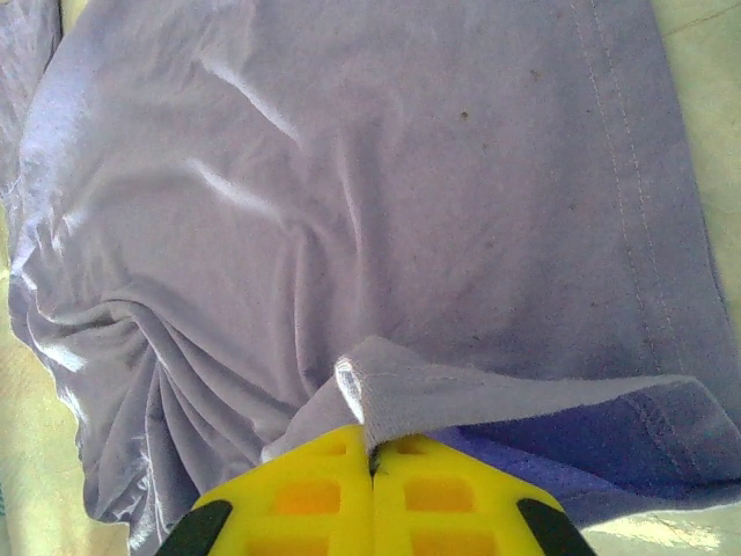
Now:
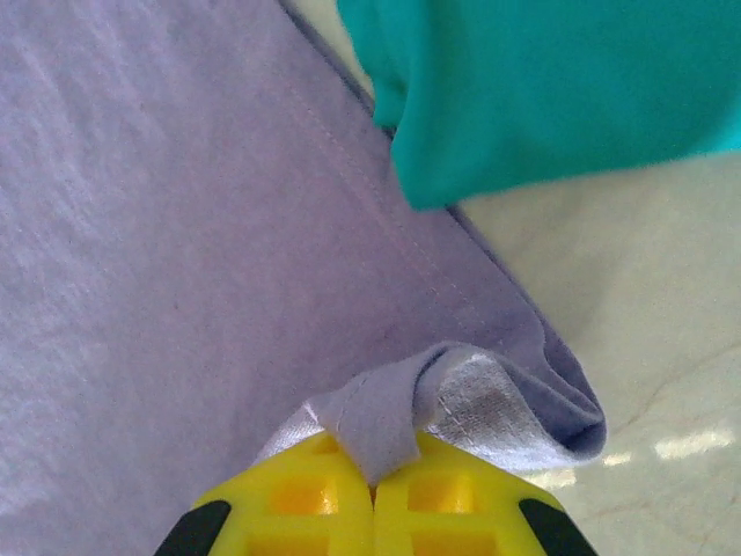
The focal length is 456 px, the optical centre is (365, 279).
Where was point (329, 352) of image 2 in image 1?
[585, 229]
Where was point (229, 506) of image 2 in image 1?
on the gripper
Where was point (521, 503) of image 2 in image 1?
on the gripper
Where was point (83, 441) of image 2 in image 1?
[297, 268]
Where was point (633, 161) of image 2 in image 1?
out of view
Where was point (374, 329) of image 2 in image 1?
[651, 213]
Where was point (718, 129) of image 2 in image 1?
out of view
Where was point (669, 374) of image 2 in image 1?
out of view
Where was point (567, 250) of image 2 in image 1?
out of view
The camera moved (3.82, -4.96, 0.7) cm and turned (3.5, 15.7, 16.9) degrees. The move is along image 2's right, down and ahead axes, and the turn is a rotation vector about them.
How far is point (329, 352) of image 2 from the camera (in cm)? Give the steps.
Same point in image 1: (585, 229)
Lens distortion: small
Corrected for the turn = (585, 229) rotated by (-3.5, -15.7, -16.9) degrees = (429, 221)
Shift in y = 221 − 352 = -131 px
Pixels from centre = 221 − 279 = -58 px
Depth = (focal length × move down − pixels from centre × move ahead) / shift = (456 × (-4.96) − (-58) × 0.7) / (-131) = (-2261.76 − (-40.6)) / (-131) = -2221.16 / (-131) = 17.0 cm
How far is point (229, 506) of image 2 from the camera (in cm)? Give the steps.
Same point in image 1: it moves with the camera, so can't triangulate
Estimated depth ≈ 6.3 cm
